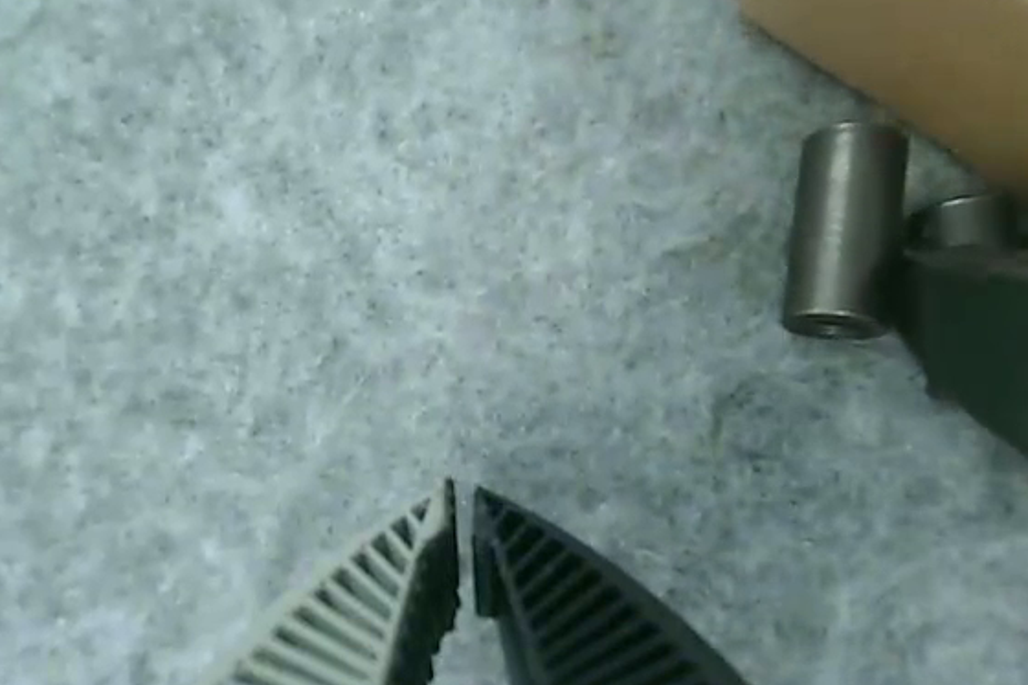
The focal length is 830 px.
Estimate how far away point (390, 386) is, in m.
0.144
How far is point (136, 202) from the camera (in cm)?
14.3
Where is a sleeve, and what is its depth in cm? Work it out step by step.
Position in the image: (841, 230)
Endpoints: (831, 337), (861, 124)
Apparent span = √((861 - 831)² + (337 - 124)²) = 215 px
True span ≈ 3.6 cm
Distance = focal length · true span / apparent span = 830 · 3.6 / 215 = 13.9 cm
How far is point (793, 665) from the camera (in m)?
0.148
